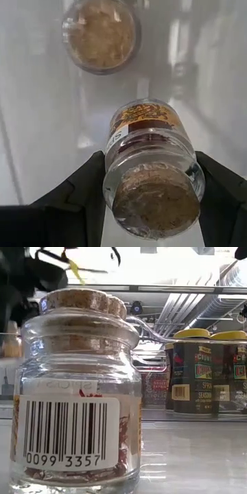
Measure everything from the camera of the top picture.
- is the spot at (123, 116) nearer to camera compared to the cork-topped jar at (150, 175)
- no
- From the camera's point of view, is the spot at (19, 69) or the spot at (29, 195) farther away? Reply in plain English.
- That would be the spot at (29, 195).
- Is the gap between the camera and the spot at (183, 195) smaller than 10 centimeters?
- yes
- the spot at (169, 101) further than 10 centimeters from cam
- yes
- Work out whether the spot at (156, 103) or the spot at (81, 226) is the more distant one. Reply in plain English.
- The spot at (156, 103) lies farther out.
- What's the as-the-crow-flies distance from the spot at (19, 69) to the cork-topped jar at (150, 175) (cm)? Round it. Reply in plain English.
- The distance is about 14 centimeters.
